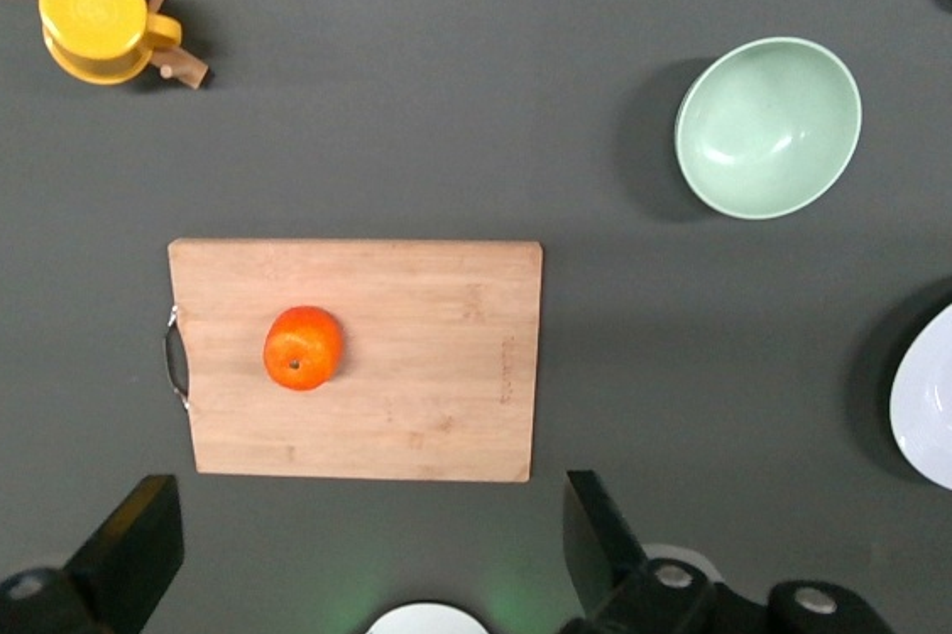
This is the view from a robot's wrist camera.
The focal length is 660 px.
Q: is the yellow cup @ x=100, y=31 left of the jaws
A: Yes
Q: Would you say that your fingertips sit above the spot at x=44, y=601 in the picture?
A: Yes
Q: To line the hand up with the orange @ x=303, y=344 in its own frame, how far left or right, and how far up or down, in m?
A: 0.084 meters left, then 0.035 meters down
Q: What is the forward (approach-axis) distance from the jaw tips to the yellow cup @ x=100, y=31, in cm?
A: 29.7 centimeters
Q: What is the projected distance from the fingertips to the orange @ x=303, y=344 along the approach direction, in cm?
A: 38.1 centimeters
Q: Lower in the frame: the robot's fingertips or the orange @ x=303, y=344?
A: The robot's fingertips
